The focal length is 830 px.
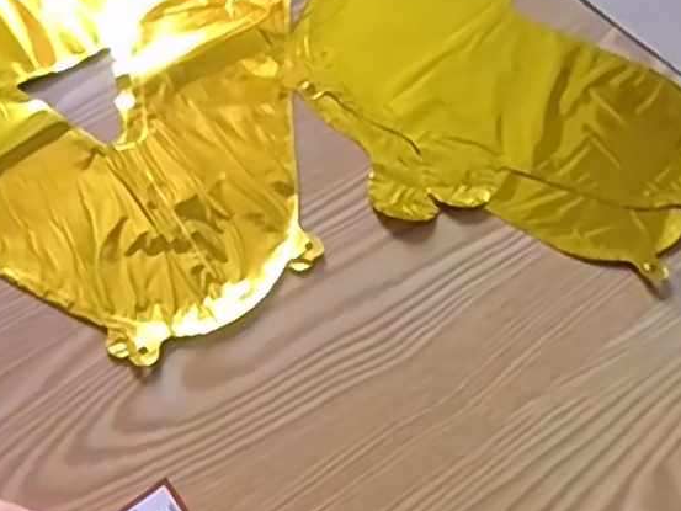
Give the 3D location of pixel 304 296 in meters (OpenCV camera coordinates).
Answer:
(-0.021, 0.022, 0.454)

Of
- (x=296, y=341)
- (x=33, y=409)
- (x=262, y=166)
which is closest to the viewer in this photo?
(x=33, y=409)

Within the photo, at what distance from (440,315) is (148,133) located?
19.8 cm

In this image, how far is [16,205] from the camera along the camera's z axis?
0.449 meters

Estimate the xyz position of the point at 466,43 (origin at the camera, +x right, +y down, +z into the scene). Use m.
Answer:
(0.079, -0.140, 0.559)

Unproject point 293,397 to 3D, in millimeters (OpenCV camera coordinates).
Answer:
(-26, 71, 427)

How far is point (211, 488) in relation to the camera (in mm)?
400

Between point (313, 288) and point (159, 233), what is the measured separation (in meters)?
0.091

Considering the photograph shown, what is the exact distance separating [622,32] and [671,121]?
80 mm

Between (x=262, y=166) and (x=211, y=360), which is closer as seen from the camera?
(x=211, y=360)

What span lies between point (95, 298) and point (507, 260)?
230 mm

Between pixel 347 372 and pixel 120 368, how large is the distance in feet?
0.385

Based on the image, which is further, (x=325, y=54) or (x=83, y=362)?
(x=325, y=54)

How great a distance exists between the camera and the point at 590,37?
58.2cm

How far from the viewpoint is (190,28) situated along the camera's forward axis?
527 mm

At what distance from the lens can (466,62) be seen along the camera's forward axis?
0.554m

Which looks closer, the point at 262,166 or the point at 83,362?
the point at 83,362

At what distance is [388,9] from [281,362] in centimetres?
26.0

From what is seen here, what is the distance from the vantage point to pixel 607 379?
464 millimetres

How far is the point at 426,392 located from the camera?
443mm

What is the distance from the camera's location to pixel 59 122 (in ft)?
1.596

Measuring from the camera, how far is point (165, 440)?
15.97 inches

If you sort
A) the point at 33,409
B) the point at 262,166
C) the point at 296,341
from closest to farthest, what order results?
the point at 33,409 < the point at 296,341 < the point at 262,166
